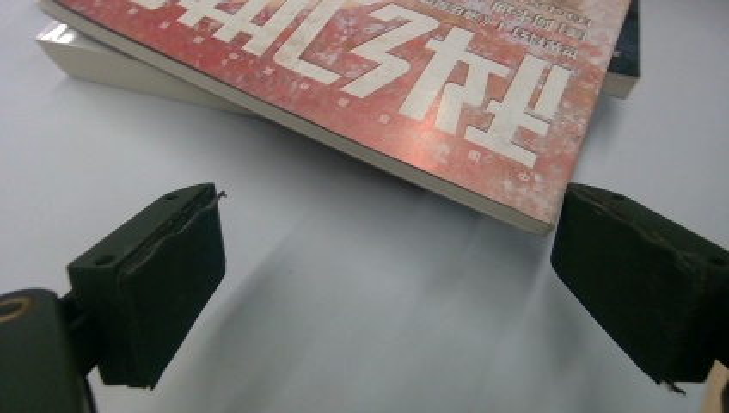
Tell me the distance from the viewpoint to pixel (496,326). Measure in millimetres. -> roughly 105 mm
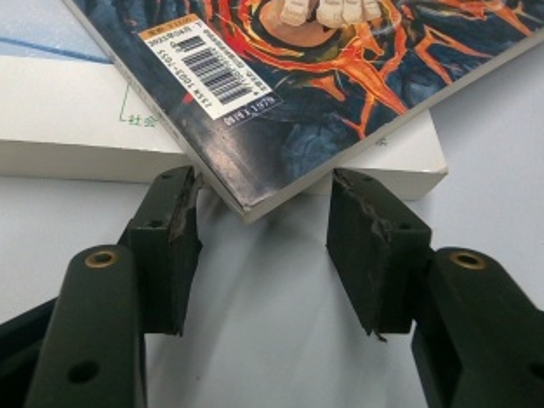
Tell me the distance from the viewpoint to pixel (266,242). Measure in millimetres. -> roughly 109 mm
